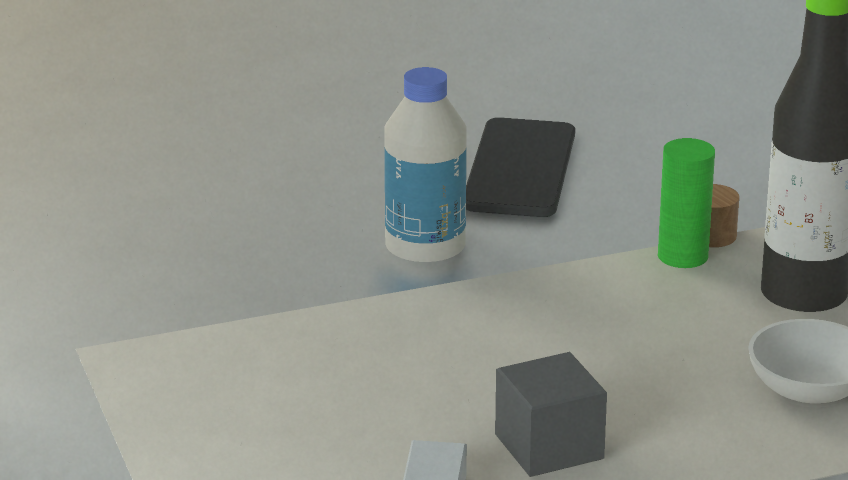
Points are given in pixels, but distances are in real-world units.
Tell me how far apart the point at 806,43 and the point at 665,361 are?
0.749 ft

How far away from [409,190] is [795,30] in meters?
0.515

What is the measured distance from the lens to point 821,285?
5.537 ft

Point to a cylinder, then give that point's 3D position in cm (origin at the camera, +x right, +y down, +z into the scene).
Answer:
[686, 202], at (18.2, -2.6, 172.4)

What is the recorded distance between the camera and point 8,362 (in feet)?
5.385

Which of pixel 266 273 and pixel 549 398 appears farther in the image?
pixel 266 273

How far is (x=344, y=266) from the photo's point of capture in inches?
69.03

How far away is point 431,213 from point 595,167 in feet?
0.641

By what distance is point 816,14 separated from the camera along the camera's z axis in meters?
1.610

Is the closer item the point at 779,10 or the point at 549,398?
the point at 549,398

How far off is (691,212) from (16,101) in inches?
22.84

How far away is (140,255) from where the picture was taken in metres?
1.767

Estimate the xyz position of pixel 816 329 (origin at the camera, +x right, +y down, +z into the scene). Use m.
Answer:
(0.258, 0.059, 1.635)

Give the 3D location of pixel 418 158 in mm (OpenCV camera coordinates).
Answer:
(-4, -56, 1719)

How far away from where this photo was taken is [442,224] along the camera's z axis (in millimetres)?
1747

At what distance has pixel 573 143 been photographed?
1921 mm

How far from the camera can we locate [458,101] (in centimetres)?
198.6

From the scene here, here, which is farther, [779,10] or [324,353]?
[779,10]

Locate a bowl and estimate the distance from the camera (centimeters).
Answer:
(803, 359), 163.3 centimeters
